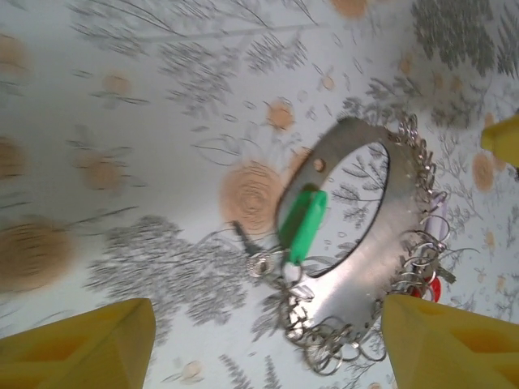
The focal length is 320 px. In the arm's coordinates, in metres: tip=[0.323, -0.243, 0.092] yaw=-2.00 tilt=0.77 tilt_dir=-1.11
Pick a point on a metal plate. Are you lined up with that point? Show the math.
Metal plate: at (346, 291)
Going straight down, the gripper lands at: (190, 280)
Error right in the picture ≈ 0.107 m
Error up in the picture ≈ -0.016 m
Picture right, in the arm's axes = (cos(yaw), sin(yaw)) = (cos(-2.00), sin(-2.00)) = (-0.416, -0.909)
Picture up, in the arm's axes = (-sin(yaw), cos(yaw)) = (0.909, -0.416)
Move = error right × picture right + error up × picture up = 0.107 × (-0.416, -0.909) + (-0.016) × (0.909, -0.416) = (-0.059, -0.091) m
Goal = tip + move = (0.323, -0.243) + (-0.059, -0.091) = (0.264, -0.334) m
Length of the move = √((-0.059)² + (-0.091)²) = 0.108 m
Lined up (within 0.02 m)? 0.108 ≥ 0.02, so no
